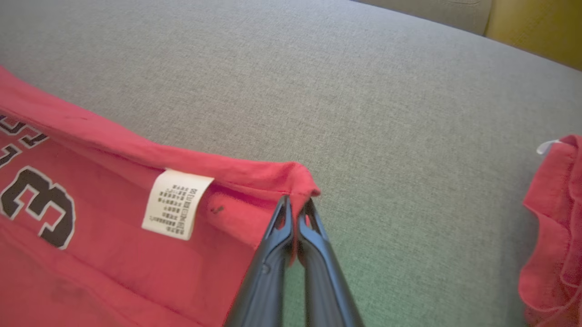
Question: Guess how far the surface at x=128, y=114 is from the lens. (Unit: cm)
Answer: 18.6 centimetres

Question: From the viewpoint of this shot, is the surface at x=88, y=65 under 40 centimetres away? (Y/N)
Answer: Y

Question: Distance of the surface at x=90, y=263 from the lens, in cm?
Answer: 13.7 centimetres

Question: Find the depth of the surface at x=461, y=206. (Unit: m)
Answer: 0.155 metres

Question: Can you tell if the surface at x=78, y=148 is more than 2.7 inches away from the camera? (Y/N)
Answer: Y

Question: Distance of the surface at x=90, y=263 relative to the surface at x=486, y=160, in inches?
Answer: 11.3 inches

